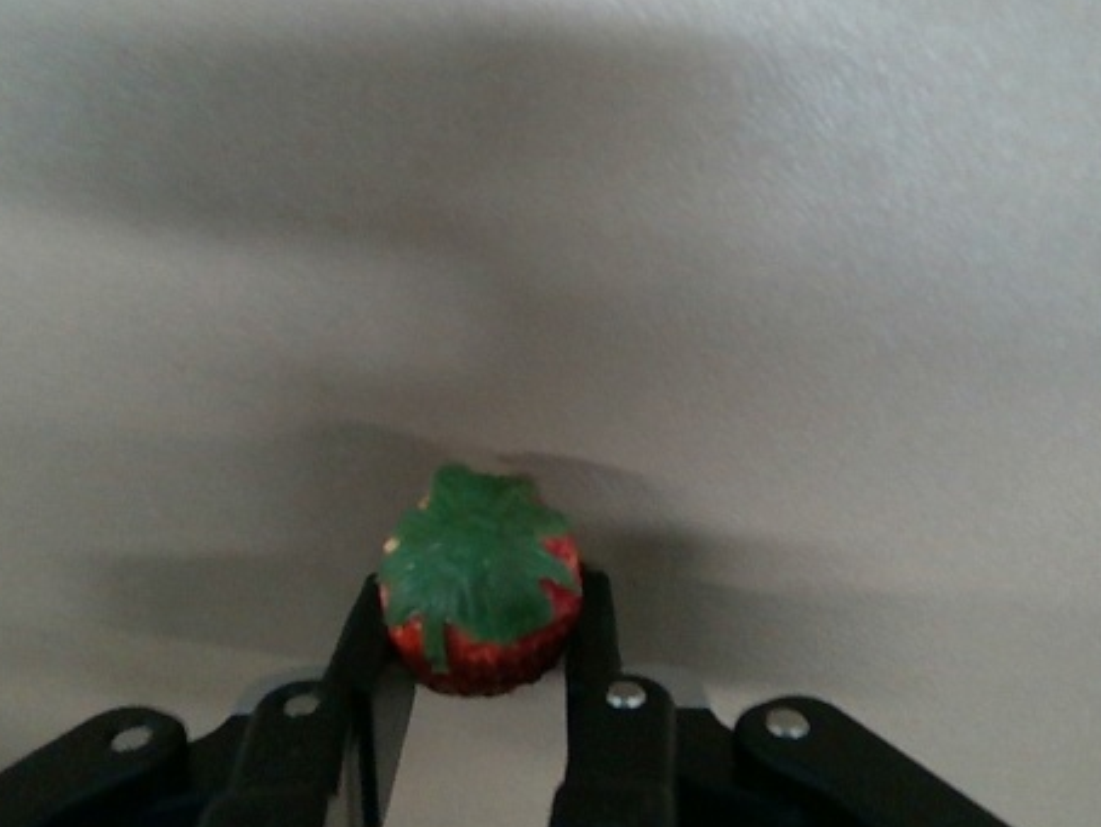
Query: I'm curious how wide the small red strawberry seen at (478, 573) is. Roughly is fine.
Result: 3 centimeters.
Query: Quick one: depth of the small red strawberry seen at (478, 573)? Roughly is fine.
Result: 13 centimeters.
